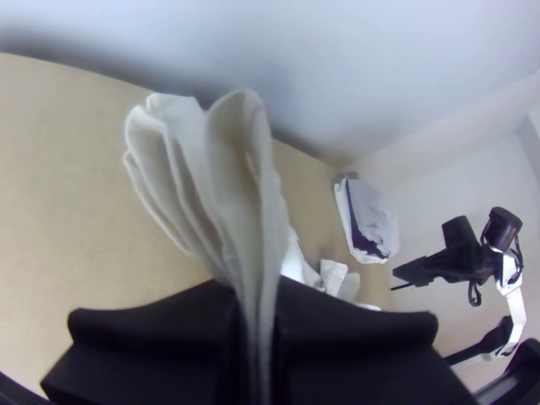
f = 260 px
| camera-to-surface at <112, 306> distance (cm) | 18.7 |
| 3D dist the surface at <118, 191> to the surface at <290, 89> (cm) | 56.9 |
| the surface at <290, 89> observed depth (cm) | 66.7 |
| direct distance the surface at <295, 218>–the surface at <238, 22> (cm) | 41.0 |
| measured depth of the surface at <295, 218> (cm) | 48.3 |
